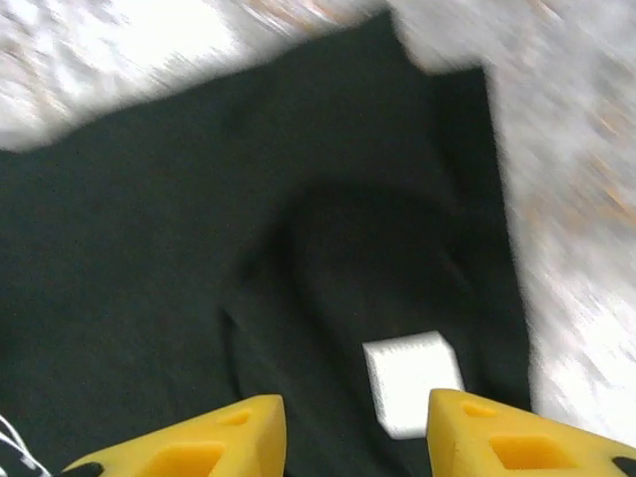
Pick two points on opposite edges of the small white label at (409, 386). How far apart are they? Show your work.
Physical size ≈ 3.0 cm
Edge pixels: (373, 394), (460, 377)
Size in the image = √((460 - 373)² + (394 - 377)²) = 89 px
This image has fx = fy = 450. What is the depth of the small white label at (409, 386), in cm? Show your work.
Depth = focal length · physical size / size in the image = 450 · 3.0 / 89 = 15.2 cm
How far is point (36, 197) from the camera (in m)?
0.185
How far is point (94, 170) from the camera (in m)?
0.179
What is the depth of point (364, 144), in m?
0.153
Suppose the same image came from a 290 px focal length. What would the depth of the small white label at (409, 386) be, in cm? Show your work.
Depth = focal length · physical size / size in the image = 290 · 3.0 / 89 = 9.8 cm
